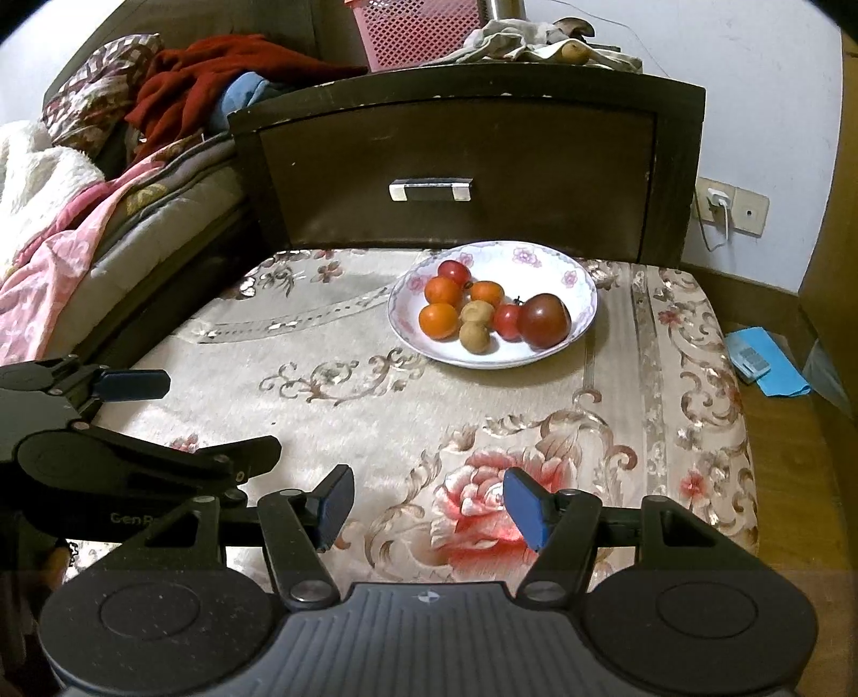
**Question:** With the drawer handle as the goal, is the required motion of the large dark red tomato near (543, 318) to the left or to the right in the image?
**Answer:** Left

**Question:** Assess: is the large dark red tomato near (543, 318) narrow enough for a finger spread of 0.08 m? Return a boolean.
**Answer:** True

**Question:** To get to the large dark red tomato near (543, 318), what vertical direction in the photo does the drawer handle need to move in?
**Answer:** Down

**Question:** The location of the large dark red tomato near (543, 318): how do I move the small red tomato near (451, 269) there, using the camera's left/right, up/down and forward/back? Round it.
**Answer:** 0.06 m to the right, then 0.06 m down, then 0.09 m back

